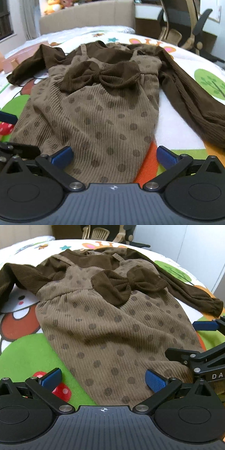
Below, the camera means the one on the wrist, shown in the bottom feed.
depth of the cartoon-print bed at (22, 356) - 5.8 inches
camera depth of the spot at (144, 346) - 6.2 inches
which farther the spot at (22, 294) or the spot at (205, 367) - The spot at (22, 294)
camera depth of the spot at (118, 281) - 7.8 inches
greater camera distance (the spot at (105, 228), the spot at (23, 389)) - The spot at (105, 228)
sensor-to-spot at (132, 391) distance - 5.3 inches
